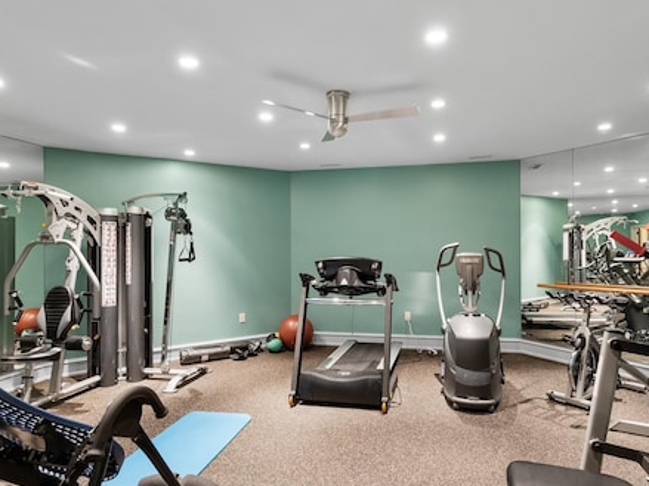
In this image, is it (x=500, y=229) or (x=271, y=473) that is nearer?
(x=271, y=473)

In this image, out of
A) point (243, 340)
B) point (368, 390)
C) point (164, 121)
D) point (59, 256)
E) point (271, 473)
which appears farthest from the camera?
point (243, 340)

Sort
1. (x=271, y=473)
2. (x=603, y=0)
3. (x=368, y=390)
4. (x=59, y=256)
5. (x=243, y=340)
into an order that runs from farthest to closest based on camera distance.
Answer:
(x=243, y=340)
(x=59, y=256)
(x=368, y=390)
(x=271, y=473)
(x=603, y=0)

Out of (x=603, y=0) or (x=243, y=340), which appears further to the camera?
(x=243, y=340)

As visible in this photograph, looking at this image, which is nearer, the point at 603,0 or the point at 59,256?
the point at 603,0

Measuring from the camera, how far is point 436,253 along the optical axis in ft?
18.6

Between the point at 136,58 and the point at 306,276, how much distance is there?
6.90 feet

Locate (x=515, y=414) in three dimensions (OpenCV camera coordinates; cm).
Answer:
(163, 147, 323)

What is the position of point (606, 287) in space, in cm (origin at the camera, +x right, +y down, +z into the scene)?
(317, 50, 423)

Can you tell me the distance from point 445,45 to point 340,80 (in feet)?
2.72

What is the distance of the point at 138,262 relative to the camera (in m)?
4.42

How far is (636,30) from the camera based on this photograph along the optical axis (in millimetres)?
2307

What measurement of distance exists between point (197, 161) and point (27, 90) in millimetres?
2323

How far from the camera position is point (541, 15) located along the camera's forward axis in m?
2.19

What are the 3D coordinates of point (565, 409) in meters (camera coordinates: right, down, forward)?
(2.11, 1.47, 3.28)

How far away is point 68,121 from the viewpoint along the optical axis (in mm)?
3994

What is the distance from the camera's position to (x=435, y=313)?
562 cm

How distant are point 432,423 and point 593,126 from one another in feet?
11.1

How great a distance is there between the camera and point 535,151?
4997 mm

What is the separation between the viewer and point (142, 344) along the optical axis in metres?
4.41

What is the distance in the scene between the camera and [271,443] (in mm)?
2842

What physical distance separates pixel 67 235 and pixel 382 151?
3799mm

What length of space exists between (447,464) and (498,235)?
3.73 meters
